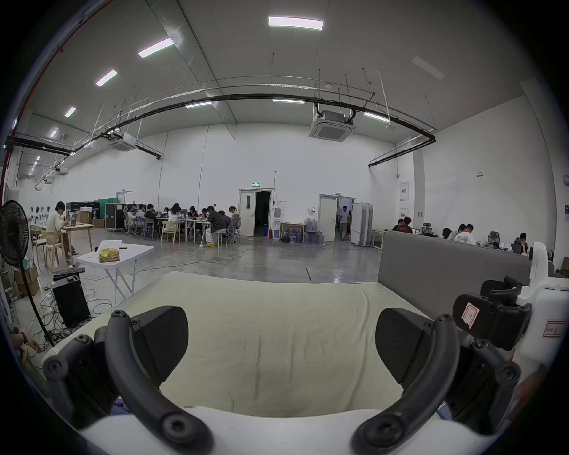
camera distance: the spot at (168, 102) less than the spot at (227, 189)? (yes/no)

Yes.

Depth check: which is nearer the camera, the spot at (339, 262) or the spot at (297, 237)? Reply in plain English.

When the spot at (339, 262) and the spot at (297, 237) are compared by distance to the camera, the closer is the spot at (339, 262).

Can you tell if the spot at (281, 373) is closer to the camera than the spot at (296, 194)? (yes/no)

Yes.

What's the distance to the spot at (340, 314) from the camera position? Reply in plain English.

Relative to the camera, the spot at (340, 314) sits at a depth of 3.0 ft.

